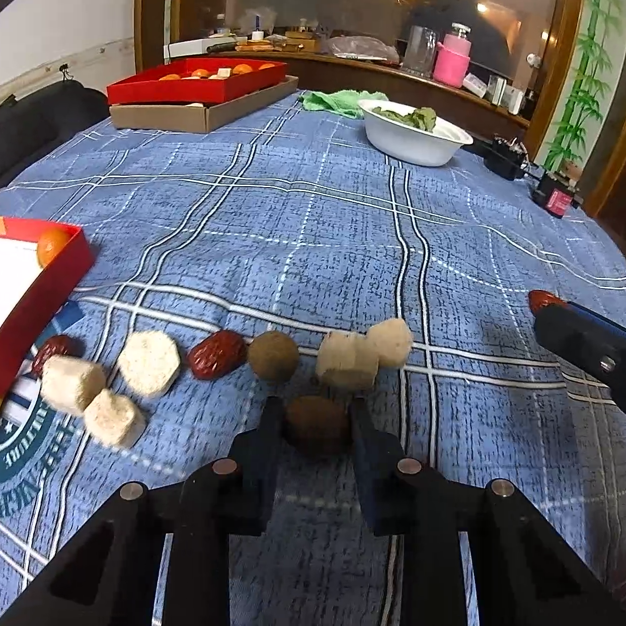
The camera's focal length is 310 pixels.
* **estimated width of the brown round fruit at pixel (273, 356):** 2.2cm
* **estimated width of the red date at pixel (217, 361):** 1.8cm
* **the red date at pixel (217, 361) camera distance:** 12.6cm
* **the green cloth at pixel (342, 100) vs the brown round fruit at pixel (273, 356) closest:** The brown round fruit
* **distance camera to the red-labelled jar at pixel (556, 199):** 30.2cm
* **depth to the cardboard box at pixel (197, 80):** 29.0cm
